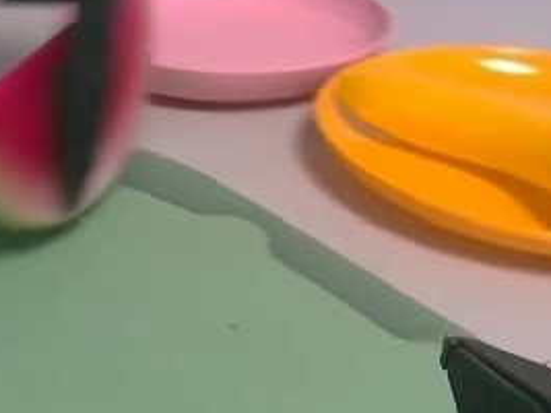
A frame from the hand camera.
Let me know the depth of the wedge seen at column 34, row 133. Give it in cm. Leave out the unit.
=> 26.4
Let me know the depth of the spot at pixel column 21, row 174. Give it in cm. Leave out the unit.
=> 26.1
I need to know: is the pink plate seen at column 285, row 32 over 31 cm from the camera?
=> Yes
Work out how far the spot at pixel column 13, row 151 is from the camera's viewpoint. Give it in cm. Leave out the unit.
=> 25.7
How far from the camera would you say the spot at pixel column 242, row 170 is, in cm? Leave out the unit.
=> 34.5
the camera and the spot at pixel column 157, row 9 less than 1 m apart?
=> Yes
